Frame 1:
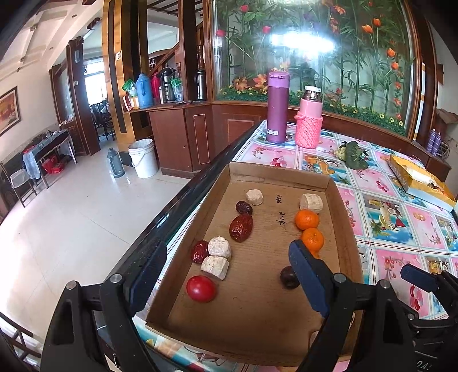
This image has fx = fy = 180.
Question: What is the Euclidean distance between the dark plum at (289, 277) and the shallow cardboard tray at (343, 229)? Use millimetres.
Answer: About 115 mm

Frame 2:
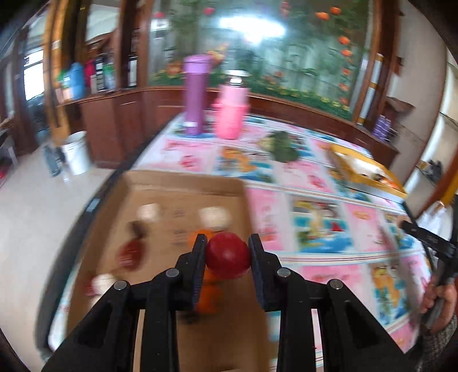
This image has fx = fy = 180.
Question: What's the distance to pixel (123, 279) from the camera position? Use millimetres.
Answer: About 167 mm

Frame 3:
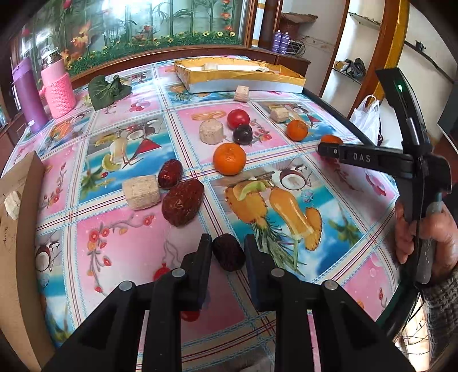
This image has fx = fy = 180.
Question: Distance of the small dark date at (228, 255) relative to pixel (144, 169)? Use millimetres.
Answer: About 128 mm

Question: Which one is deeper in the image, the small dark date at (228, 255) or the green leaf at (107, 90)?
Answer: The green leaf

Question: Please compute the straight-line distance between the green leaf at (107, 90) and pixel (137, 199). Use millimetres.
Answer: About 310 mm

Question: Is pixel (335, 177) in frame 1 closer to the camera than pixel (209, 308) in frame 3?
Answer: No

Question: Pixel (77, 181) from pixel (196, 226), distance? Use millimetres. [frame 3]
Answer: About 163 mm

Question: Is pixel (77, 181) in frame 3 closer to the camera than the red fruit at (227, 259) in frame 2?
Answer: No

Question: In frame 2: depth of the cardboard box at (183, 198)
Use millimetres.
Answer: About 281 mm

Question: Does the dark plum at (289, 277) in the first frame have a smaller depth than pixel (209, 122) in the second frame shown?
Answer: Yes

